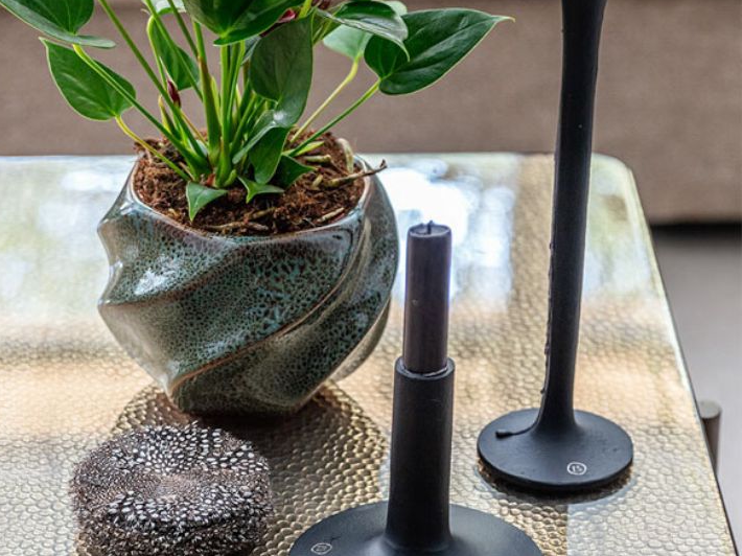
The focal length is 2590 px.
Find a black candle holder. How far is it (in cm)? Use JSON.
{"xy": [563, 427], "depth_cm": 134.8}
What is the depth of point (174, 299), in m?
1.307
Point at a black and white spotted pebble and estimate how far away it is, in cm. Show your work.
Location: (171, 496)
Endpoints: (74, 502), (270, 491)
Span in the image = √((270 - 74)² + (502 - 491)²) = 196 px
Physical span ≈ 9.5 cm
Depth = focal length × physical span / span in the image = 2590 × 9.5 / 196 = 125.5 cm
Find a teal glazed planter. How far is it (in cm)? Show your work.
Location: (249, 303)
Endpoints: (100, 308), (389, 298)
Span in the image = √((389 - 100)² + (308 - 298)²) = 289 px
Physical span ≈ 14.7 cm
Depth = focal length × physical span / span in the image = 2590 × 14.7 / 289 = 131.7 cm
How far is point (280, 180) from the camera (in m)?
1.320
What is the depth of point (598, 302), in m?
1.498
